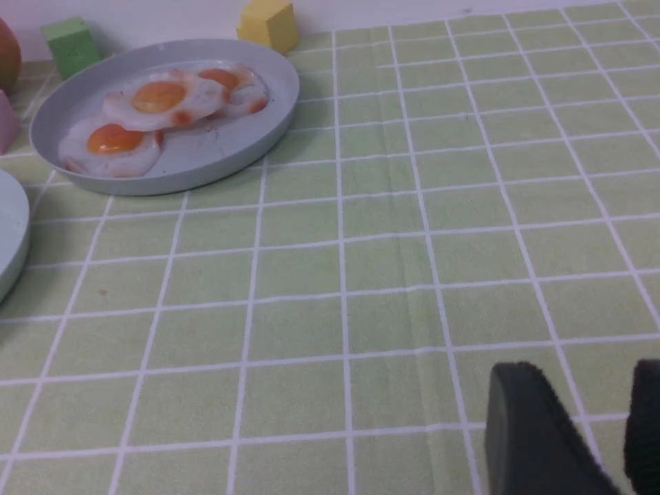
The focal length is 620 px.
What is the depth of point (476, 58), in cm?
47.0
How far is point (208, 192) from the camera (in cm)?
38.8
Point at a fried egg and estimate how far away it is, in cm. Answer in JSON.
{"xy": [110, 152], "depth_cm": 41.7}
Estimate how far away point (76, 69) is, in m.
0.516
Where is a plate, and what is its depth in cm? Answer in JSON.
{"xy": [207, 150], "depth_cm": 41.6}
